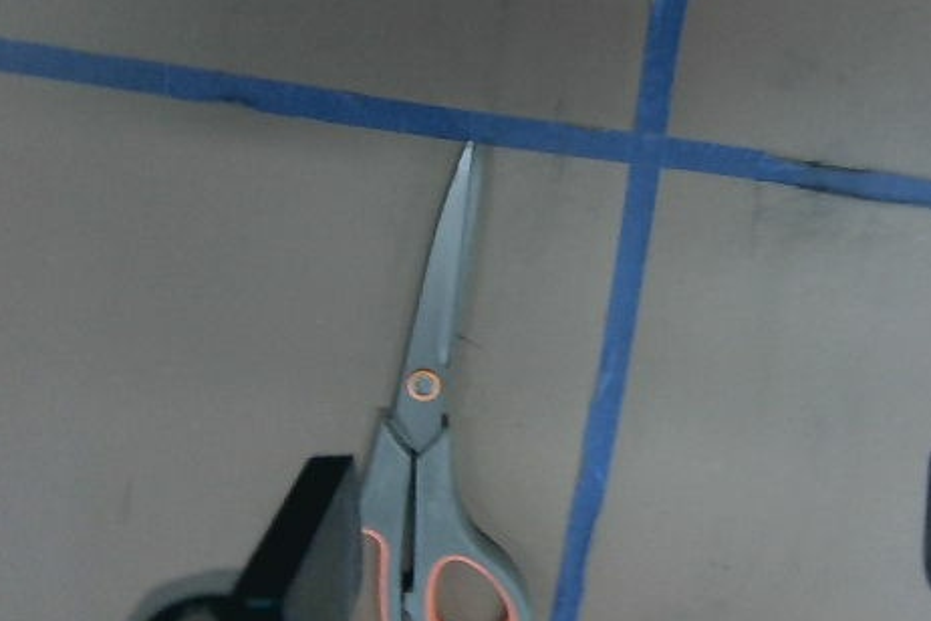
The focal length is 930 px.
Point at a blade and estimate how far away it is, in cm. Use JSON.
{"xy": [422, 398], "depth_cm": 31.0}
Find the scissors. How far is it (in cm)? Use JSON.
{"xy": [422, 531], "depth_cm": 31.3}
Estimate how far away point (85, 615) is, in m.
0.33
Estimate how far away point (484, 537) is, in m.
0.33
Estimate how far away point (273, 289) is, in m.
0.30
